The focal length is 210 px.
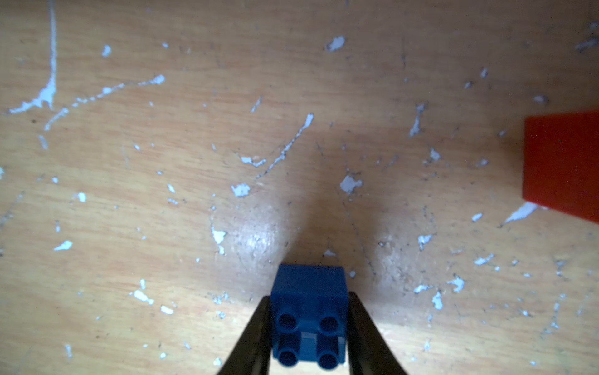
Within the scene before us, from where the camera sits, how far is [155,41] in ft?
0.29

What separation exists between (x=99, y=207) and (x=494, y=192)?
0.18 metres

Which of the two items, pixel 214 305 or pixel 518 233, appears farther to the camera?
pixel 214 305

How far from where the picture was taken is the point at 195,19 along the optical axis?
8.5 centimetres

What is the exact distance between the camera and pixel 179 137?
95mm

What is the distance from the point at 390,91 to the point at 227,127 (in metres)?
0.07

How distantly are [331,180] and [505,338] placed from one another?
110 millimetres

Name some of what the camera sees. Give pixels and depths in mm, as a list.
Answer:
- dark blue brick [309, 311]: 83 mm

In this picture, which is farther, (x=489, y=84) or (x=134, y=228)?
(x=134, y=228)

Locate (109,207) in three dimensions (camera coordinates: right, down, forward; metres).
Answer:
(-0.097, 0.010, 0.105)

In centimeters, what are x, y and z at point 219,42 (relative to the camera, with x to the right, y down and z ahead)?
(-3.4, -5.5, 8.6)

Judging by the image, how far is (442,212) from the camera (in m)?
0.09

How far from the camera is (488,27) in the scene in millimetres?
76

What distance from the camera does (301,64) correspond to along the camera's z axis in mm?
85

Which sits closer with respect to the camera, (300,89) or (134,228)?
(300,89)

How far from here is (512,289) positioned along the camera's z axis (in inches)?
3.73

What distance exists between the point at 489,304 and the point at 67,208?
21.2 cm

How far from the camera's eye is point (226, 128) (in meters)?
0.09
